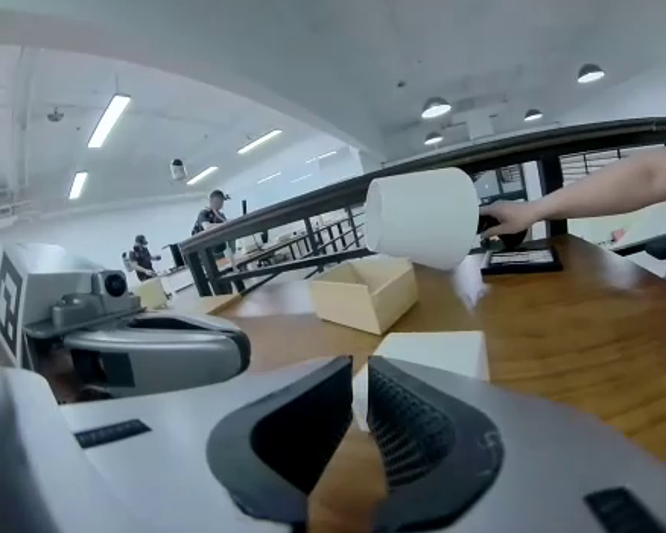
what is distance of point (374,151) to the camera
439.6cm.
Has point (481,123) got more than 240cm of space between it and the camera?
Yes.
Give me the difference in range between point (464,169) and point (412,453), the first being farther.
43.2cm.
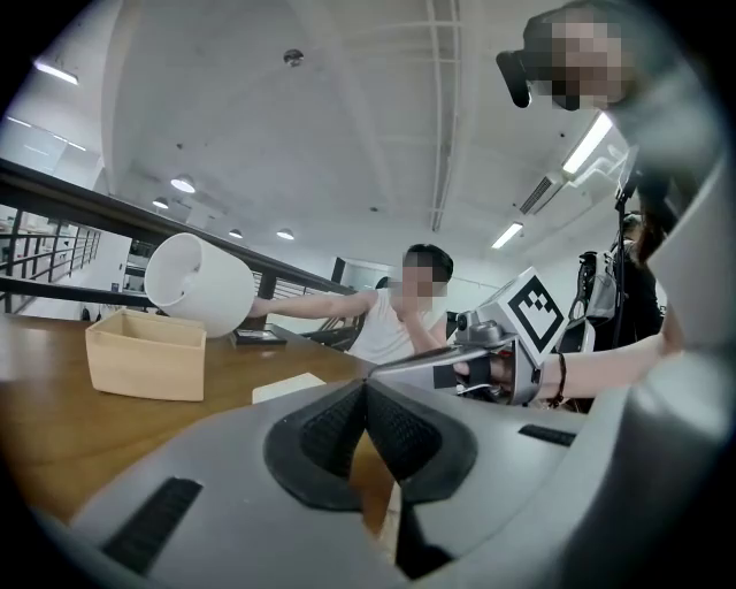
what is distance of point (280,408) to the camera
6.7cm.
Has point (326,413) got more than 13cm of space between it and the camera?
No.
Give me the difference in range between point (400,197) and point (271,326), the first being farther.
278.1cm.
